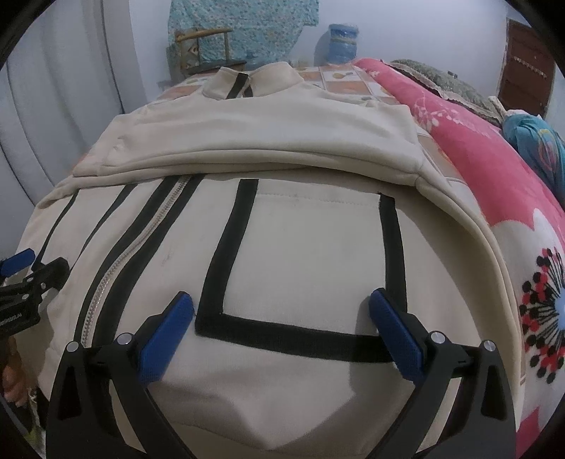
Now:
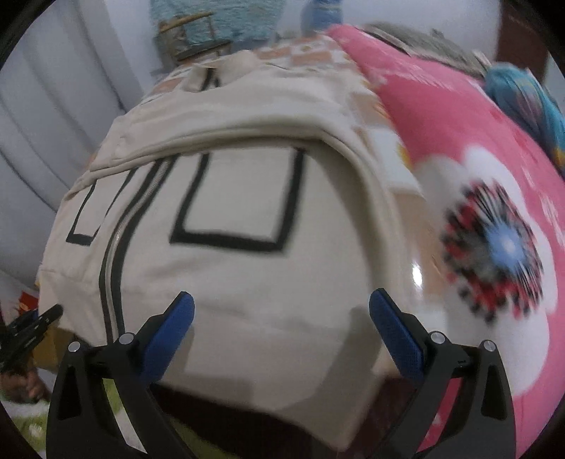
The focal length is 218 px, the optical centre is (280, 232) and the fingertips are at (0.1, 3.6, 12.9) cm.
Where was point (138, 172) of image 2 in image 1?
[138, 190]
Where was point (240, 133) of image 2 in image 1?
[302, 158]
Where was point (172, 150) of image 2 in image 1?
[192, 167]
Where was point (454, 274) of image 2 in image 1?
[528, 342]
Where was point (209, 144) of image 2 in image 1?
[248, 167]
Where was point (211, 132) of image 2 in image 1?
[254, 150]
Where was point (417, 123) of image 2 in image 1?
[485, 179]
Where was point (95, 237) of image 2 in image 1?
[74, 269]
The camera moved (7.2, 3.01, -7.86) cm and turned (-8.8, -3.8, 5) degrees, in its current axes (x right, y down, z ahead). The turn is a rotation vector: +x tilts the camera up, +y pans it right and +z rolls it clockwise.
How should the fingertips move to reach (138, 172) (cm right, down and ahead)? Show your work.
Match in image 1: (138, 190)
Lens distortion: too large to triangulate
Depth ≈ 25.5 cm
Right of the camera ≈ -20.2 cm
Down from the camera ≈ -8.6 cm
From the fingertips = (right, down, depth) − fingertips = (-20.2, -8.6, 25.5) − (0.1, 3.6, 12.9) = (-20.3, -12.2, 12.6) cm
Between the fingers? no
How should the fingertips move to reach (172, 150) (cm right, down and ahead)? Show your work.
Match in image 1: (192, 167)
Lens distortion: too large to triangulate
Depth ≈ 24.9 cm
Right of the camera ≈ -14.3 cm
Down from the camera ≈ -10.9 cm
From the fingertips = (right, down, depth) − fingertips = (-14.3, -10.9, 24.9) − (0.1, 3.6, 12.9) = (-14.4, -14.5, 12.0) cm
Between the fingers? no
